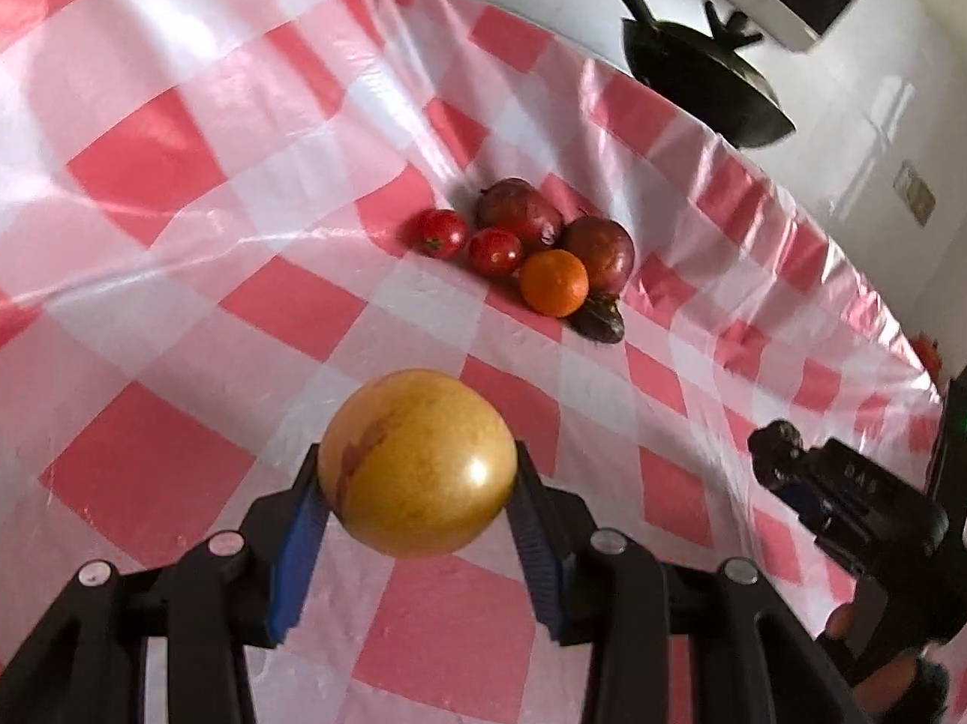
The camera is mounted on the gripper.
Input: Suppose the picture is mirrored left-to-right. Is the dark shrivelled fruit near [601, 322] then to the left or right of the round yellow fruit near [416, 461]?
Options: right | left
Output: left
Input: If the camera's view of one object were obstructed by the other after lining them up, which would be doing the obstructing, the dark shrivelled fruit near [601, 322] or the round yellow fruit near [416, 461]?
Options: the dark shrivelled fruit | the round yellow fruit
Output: the round yellow fruit
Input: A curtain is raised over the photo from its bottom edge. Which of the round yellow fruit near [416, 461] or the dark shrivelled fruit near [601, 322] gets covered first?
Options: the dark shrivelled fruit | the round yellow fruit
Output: the round yellow fruit
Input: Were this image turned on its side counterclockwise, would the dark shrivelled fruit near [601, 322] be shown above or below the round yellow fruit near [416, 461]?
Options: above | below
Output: above
